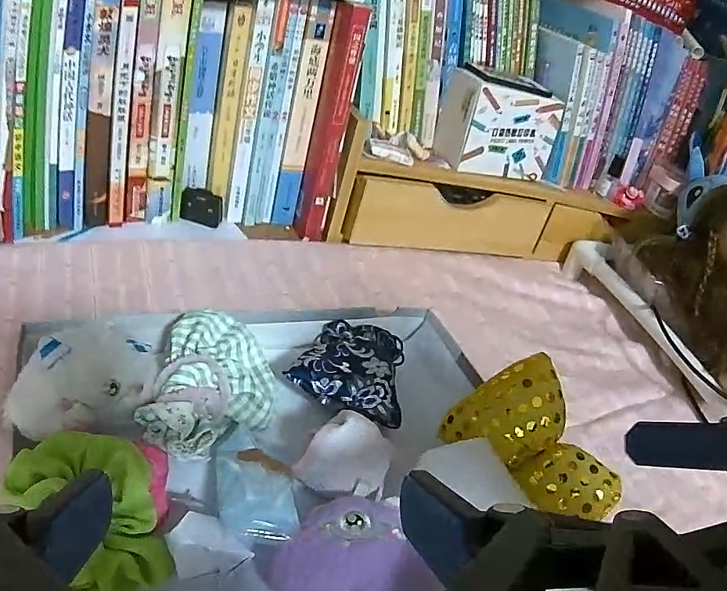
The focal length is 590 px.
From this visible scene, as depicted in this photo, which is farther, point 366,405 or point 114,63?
point 114,63

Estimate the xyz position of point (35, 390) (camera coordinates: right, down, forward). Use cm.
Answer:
(-15.6, 4.5, 24.6)

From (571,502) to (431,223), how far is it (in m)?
0.345

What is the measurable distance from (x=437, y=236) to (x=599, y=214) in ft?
0.746

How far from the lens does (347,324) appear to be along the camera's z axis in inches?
16.34

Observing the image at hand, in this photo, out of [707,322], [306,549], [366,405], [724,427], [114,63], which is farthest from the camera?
[707,322]

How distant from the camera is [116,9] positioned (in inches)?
15.23

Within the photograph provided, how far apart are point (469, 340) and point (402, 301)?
67mm

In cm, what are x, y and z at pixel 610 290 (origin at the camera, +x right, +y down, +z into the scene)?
(27.7, -1.0, 61.3)

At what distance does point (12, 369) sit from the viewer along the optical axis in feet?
1.048

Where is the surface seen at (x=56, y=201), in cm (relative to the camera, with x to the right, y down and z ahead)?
(-26.5, -8.7, 45.8)

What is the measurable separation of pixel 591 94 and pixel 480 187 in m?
0.175

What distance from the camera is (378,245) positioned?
57.6 centimetres

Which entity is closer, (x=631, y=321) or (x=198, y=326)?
(x=198, y=326)

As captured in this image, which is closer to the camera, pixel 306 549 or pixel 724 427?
pixel 724 427

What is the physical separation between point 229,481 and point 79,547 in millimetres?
176

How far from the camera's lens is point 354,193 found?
0.542 meters

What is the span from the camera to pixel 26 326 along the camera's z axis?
12.24 inches

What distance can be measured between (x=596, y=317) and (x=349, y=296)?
28.5cm

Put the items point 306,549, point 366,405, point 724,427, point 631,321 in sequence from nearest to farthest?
point 724,427
point 306,549
point 366,405
point 631,321

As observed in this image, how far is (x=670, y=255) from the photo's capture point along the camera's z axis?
552 mm

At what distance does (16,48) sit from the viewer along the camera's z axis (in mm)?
354

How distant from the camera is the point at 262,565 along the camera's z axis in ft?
0.816
